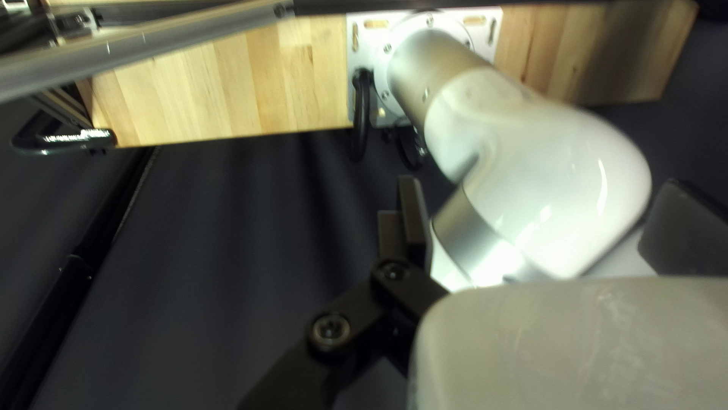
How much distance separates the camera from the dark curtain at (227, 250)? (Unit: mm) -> About 653 mm.
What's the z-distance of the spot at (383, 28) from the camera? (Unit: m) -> Its depth is about 0.446 m.
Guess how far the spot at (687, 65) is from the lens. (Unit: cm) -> Maybe 55.1 cm.
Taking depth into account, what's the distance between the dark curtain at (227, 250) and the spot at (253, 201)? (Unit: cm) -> Around 13.3 cm.
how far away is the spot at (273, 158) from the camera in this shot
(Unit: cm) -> 88.0 cm.
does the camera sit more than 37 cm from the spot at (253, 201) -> yes
